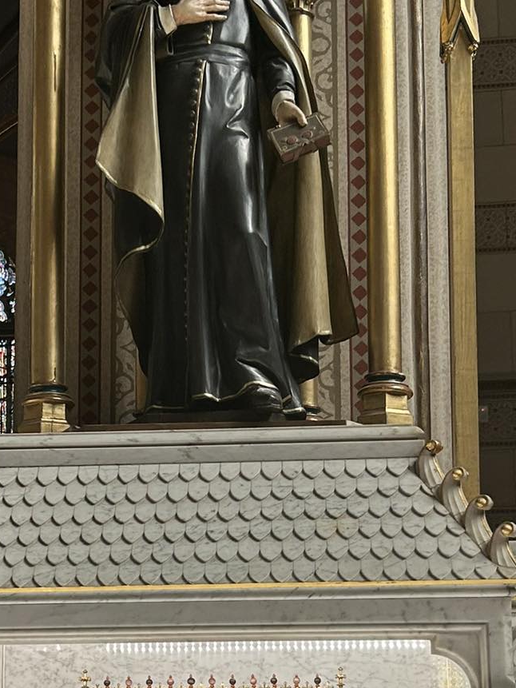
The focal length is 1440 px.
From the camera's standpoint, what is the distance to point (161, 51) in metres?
4.65

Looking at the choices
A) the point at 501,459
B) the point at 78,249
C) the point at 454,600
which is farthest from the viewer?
the point at 501,459

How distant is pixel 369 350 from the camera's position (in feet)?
15.6

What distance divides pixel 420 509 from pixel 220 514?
1.69 feet

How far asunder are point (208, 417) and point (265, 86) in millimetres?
1081

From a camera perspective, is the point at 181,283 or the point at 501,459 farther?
the point at 501,459

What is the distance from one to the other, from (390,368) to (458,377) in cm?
59

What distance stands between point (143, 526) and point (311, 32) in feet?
8.13

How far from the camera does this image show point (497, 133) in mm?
9674

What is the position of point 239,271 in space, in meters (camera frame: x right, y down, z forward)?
(-0.06, -0.22, 4.47)

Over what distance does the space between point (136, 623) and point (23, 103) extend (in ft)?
8.54

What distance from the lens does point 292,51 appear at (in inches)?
183

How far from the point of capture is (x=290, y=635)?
139 inches

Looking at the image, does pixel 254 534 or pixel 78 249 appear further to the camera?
pixel 78 249

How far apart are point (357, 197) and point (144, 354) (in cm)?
124

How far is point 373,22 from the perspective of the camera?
4859mm

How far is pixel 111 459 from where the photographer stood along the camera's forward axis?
397cm

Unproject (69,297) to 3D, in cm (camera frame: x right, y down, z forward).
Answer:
(-70, -17, 538)

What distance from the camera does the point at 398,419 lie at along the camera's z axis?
176 inches

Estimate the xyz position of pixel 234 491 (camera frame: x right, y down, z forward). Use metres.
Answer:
(-0.06, 0.39, 3.80)

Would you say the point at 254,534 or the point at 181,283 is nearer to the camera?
the point at 254,534

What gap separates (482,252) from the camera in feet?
31.2

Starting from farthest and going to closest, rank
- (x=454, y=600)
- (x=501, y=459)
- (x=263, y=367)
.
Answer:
(x=501, y=459) → (x=263, y=367) → (x=454, y=600)
